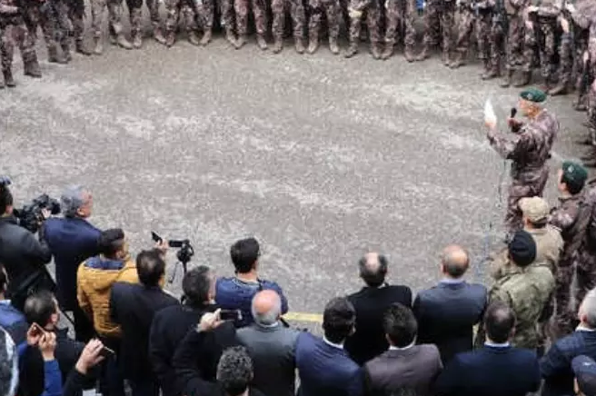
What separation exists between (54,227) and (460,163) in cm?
486

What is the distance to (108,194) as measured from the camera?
9.35 meters

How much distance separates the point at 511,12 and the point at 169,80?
4237 mm

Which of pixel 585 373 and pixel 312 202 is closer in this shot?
pixel 585 373

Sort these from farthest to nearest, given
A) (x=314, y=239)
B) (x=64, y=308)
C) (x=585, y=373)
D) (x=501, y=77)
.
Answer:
(x=501, y=77), (x=314, y=239), (x=64, y=308), (x=585, y=373)

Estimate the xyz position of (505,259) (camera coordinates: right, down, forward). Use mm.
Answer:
(1354, 399, 6205)

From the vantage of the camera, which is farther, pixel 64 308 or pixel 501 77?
pixel 501 77

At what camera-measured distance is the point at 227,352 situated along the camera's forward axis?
15.5 ft

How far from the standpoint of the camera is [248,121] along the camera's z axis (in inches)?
423

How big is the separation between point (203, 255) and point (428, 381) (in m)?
3.62

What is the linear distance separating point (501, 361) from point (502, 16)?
7.13 meters

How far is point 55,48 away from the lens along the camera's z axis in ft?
39.6

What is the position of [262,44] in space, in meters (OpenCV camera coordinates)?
(-0.47, -2.02, 12.45)

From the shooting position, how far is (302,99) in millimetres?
11214

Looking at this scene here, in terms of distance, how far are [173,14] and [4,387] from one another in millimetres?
9822

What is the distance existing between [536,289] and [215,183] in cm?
440

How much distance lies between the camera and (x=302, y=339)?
5.31m

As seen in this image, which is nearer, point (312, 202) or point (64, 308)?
point (64, 308)

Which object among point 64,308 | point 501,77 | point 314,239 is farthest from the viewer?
point 501,77

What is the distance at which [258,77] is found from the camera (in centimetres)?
1172

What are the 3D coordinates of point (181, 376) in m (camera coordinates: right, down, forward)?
(-0.63, 0.97, 5.23)

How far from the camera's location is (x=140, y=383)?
604cm

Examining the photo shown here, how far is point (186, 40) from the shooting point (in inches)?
503
